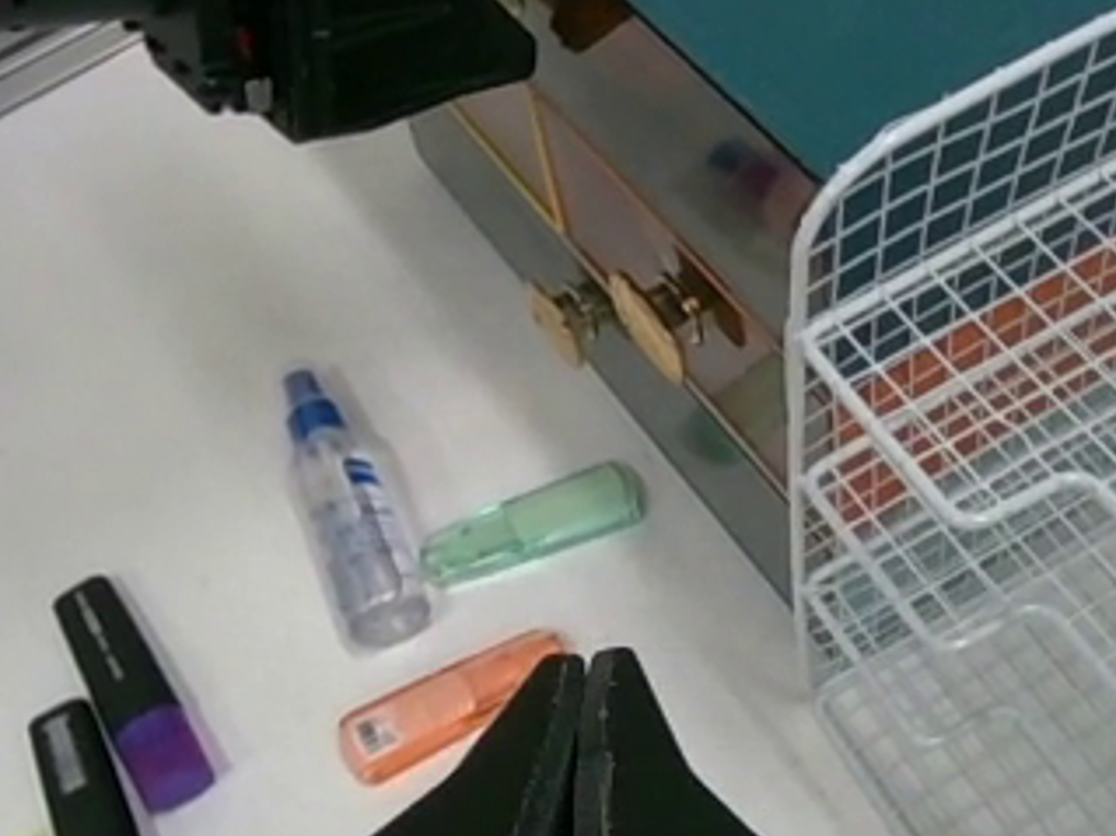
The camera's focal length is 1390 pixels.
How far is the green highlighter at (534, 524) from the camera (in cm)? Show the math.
True span ≈ 8.5 cm
Edge pixels: (426, 565), (639, 486)
Span in the image = √((639 - 426)² + (565 - 486)²) = 227 px
Depth = focal length · true span / span in the image = 1390 · 8.5 / 227 = 52.0 cm
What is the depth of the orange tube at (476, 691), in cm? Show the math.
True span ≈ 8.6 cm
Edge pixels: (343, 758), (565, 647)
Span in the image = √((565 - 343)² + (758 - 647)²) = 248 px
Depth = focal length · true span / span in the image = 1390 · 8.6 / 248 = 48.2 cm
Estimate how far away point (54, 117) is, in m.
0.708
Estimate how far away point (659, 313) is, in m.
0.420
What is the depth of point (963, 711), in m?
0.470
